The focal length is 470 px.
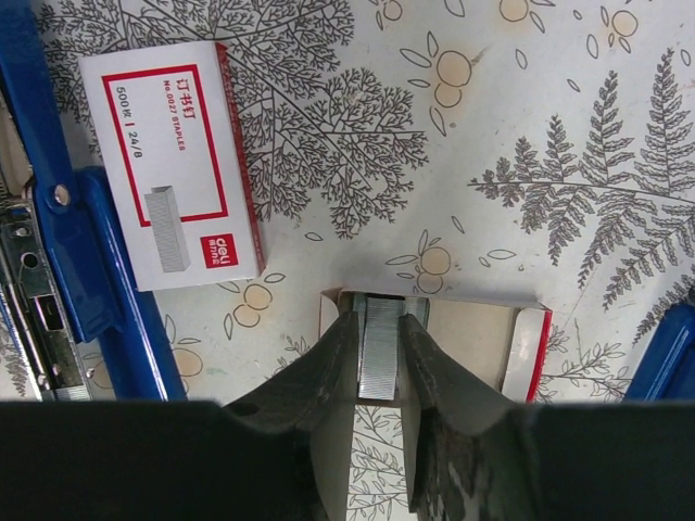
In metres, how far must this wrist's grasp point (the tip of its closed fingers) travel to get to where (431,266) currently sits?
0.03

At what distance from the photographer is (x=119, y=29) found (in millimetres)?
141

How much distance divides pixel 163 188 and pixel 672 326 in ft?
0.56

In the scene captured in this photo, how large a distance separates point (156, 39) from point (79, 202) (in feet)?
0.17

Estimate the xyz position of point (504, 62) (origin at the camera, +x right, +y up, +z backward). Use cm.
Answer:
(4.7, 6.0, -13.8)

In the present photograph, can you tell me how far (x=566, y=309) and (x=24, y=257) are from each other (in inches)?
6.53

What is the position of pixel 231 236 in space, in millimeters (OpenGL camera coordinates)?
(-34, 7, -144)

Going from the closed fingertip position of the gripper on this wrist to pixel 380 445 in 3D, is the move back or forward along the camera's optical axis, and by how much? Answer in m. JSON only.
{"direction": "forward", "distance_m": 0.025}

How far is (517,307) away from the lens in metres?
0.15

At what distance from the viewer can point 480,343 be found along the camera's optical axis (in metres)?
0.16

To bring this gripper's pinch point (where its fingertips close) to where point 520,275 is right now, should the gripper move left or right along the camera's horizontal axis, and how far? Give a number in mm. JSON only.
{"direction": "right", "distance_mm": 49}

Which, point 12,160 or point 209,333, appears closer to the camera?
point 12,160

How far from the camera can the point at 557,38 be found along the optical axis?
13.6cm

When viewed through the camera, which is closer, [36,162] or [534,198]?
[36,162]

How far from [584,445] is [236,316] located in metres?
0.14

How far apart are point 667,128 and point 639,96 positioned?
0.047 ft

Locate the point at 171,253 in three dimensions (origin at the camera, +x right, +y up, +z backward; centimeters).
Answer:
(-5.3, 0.2, -14.6)

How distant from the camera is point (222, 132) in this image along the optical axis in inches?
5.37

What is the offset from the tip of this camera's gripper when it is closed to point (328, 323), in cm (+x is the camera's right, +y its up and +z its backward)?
(-1.6, -0.1, -0.7)

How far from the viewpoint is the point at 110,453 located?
0.03m

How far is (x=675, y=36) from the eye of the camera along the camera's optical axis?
0.13 m

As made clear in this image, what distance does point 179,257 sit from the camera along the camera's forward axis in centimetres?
14.7

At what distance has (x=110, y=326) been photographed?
14.9cm

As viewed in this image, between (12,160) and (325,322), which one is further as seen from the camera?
(325,322)

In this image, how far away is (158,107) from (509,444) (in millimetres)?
131
